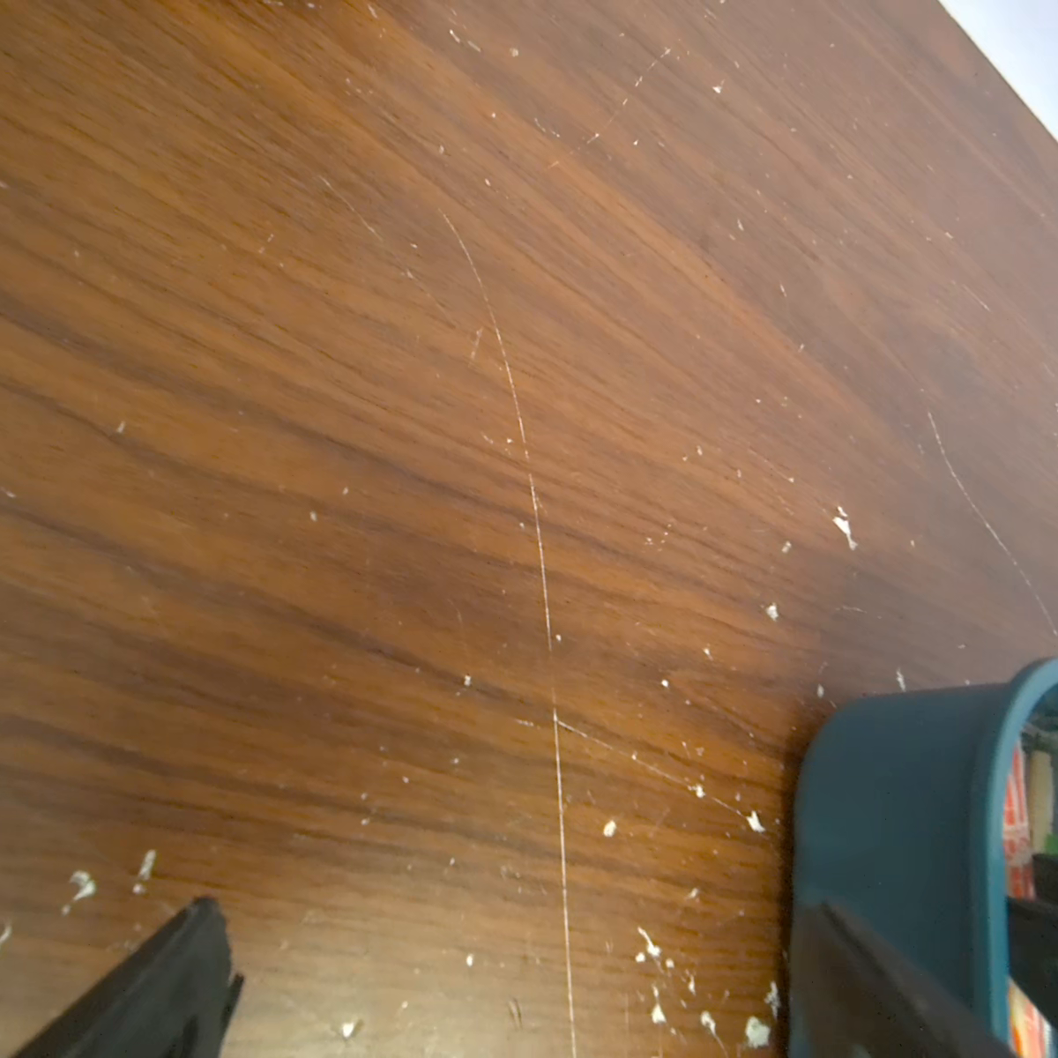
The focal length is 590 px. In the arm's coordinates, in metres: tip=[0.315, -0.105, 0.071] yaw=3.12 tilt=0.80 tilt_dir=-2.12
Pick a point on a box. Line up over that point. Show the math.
Box: pixel (879, 823)
Going straight down, the gripper lands at: (401, 836)
Error right in the image ≈ 0.121 m
Error up in the image ≈ -0.001 m
Image right, in the arm's axes = (cos(yaw), sin(yaw)) = (cos(3.12), sin(3.12)) = (-1.000, 0.022)
Image up, in the arm's axes = (-sin(yaw), cos(yaw)) = (-0.022, -1.000)
Move = error right * image right + error up * image up = 0.121 * (-1.000, 0.022) + (-0.001) * (-0.022, -1.000) = (-0.121, 0.004) m
New position = tip + move = (0.315, -0.105) + (-0.121, 0.004) = (0.194, -0.101) m
Distance to move = sqrt((-0.121)^2 + 0.004^2) = 0.121 m
Lined up to begin with (within 0.02 m)? 0.121 >= 0.02, so no
